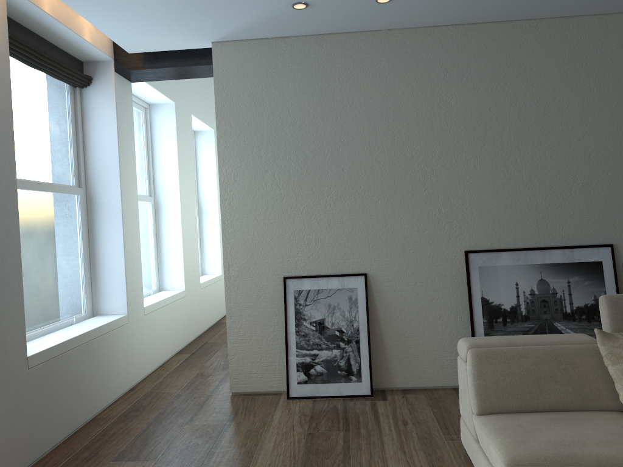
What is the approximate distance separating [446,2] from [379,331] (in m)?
2.61

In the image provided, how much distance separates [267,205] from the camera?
4.56 metres

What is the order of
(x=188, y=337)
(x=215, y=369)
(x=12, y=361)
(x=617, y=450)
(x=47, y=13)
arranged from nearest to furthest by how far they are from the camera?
(x=617, y=450)
(x=12, y=361)
(x=47, y=13)
(x=215, y=369)
(x=188, y=337)

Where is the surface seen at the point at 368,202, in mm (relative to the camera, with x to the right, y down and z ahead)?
(480, -256, 4502)

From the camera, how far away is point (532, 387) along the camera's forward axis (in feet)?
9.24

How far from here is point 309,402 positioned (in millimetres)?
4293

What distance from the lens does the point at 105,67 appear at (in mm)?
4910

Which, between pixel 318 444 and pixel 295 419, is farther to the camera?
pixel 295 419

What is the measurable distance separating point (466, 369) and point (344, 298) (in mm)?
1583

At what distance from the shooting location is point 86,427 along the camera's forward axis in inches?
157

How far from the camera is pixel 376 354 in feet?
14.8

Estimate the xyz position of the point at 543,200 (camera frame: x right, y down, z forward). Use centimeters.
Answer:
(190, -27, 441)

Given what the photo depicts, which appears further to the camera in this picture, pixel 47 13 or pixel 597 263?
pixel 597 263

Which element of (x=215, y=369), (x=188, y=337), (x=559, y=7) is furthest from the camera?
(x=188, y=337)

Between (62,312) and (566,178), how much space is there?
4277 millimetres

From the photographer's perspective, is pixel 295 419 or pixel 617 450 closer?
pixel 617 450

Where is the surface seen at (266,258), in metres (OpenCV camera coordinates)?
(-0.38, 0.21, 4.57)

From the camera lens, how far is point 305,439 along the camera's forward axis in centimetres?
357

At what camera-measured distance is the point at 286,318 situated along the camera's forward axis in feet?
14.7

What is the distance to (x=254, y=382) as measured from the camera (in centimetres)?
460

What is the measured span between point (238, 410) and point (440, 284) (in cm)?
191

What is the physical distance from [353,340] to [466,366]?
149cm

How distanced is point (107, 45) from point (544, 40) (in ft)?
12.2
